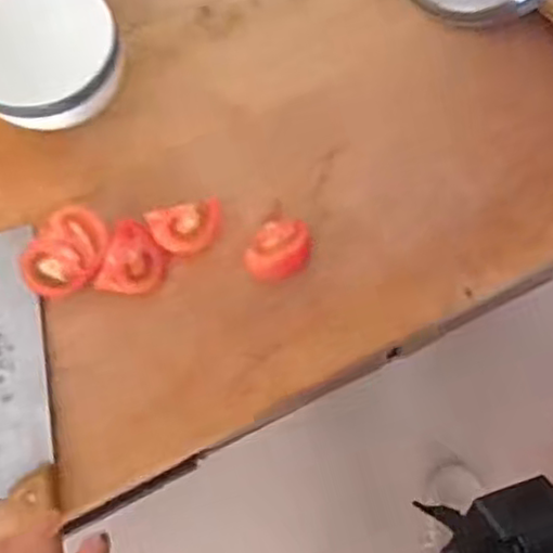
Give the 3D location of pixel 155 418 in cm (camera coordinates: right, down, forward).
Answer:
(-9.2, 10.9, 58.1)

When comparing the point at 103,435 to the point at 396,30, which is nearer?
the point at 103,435

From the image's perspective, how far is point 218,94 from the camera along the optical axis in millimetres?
670

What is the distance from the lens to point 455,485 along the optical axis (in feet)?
4.025

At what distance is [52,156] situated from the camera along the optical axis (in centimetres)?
66.4

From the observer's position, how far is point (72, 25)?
1.991 ft

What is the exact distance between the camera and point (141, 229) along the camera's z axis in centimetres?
61.0

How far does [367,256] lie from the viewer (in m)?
0.606

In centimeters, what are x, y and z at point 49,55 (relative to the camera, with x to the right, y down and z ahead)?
(-18.3, -18.0, 60.8)

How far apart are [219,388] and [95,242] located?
0.156 metres

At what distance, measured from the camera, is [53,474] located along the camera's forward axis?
0.571 metres

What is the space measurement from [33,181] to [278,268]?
0.788 feet

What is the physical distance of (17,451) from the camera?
579 millimetres

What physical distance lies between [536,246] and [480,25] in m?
0.228

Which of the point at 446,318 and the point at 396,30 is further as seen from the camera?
the point at 396,30

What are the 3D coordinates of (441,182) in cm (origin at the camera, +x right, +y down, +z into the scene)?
(14.8, -8.4, 62.9)

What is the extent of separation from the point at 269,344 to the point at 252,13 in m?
0.324

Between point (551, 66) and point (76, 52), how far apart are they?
41.9cm

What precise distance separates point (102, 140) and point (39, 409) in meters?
0.235

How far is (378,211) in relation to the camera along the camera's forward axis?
62.1 cm
